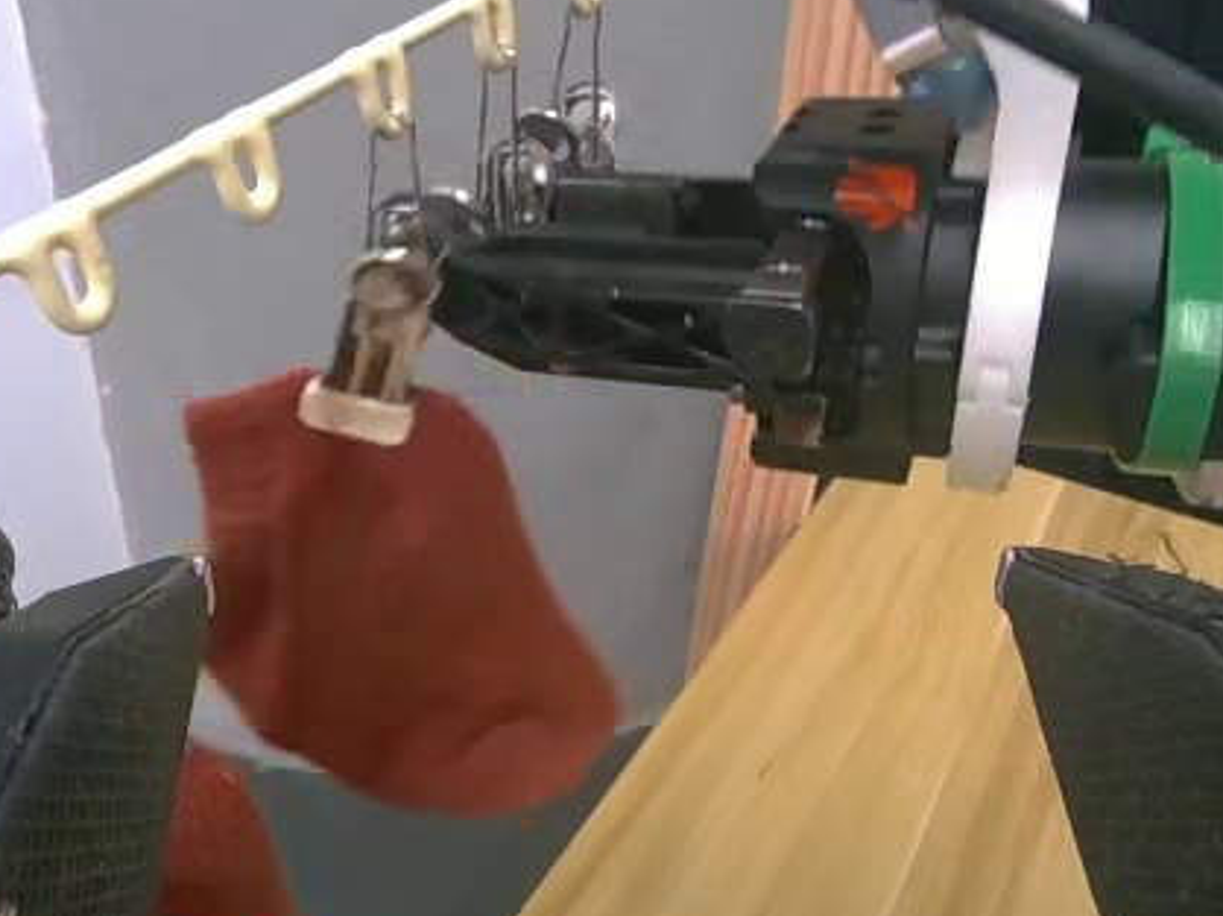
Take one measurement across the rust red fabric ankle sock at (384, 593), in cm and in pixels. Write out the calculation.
Physical size ≈ 7.0 cm
Edge pixels: (217, 675), (522, 527)
Apparent size = sqrt((522 - 217)^2 + (675 - 527)^2) = 339 px
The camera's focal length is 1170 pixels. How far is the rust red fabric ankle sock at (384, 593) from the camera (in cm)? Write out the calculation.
Depth = focal length * physical size / apparent size = 1170 * 7.0 / 339 = 24.2 cm
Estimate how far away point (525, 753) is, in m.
0.259
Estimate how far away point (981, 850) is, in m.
0.384
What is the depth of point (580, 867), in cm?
37.1
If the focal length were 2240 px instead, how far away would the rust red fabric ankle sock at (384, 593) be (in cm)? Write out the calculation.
Depth = focal length * physical size / apparent size = 2240 * 7.0 / 339 = 46.3 cm
